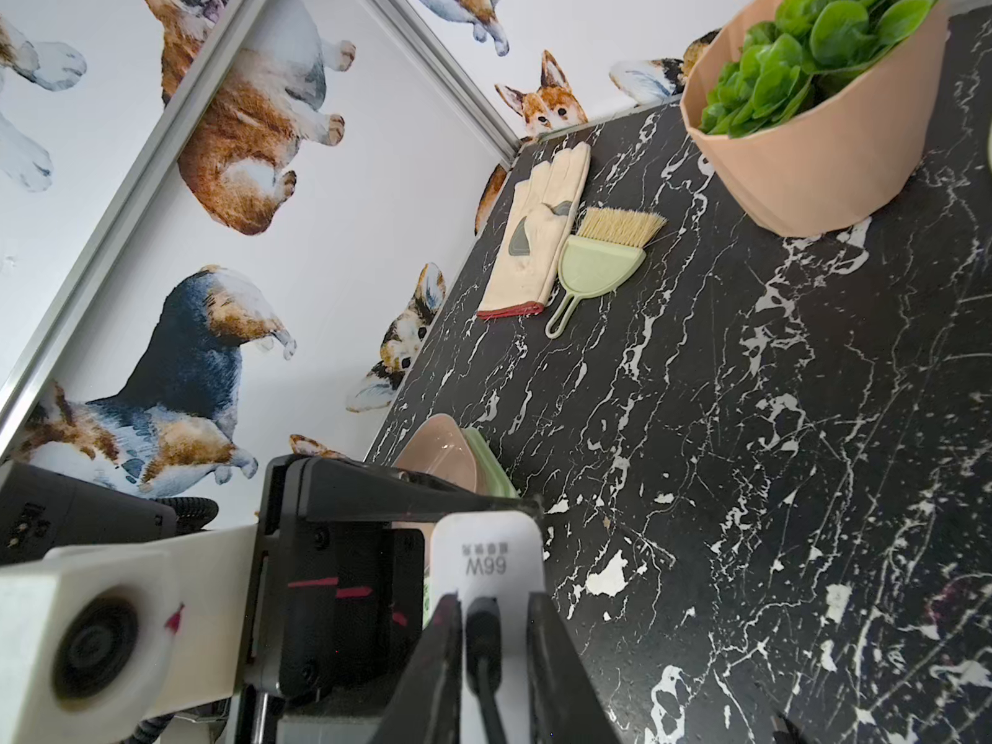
Input: the green dustpan near [597, 265] less than 50 centimetres from the end effector fingertips
Output: Yes.
Input: Robot, how far forward along the gripper's pointing direction is the white charger block near [486, 546] from your fingertips (centimetres)?
Output: 0.9 centimetres.
Input: To aim at the white charger block near [486, 546], where should the TCP go, across and up or down (centimetres)?
Output: 0.3 centimetres left; 1.1 centimetres up.
